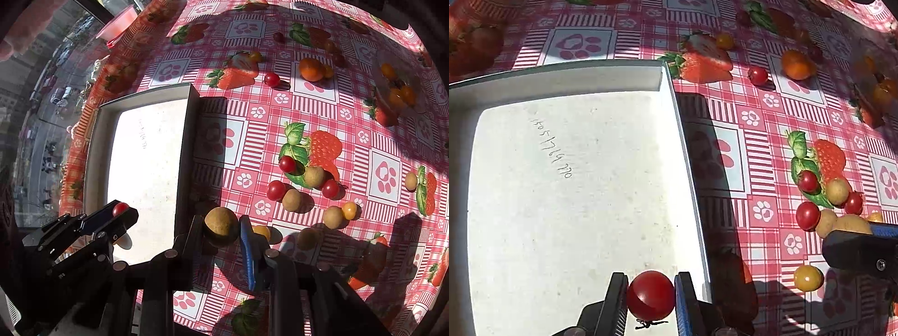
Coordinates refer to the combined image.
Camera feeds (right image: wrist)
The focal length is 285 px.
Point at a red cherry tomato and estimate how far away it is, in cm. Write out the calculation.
Position in the image: (651, 295)
Endpoints: (638, 274), (663, 319)
Span in pixels = √((663 − 638)² + (319 − 274)²) = 51 px
True span ≈ 2.1 cm
Depth = focal length × true span / span in pixels = 285 × 2.1 / 51 = 11.7 cm
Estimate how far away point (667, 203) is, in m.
0.21
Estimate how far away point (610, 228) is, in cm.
20.3
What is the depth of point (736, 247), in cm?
21.6
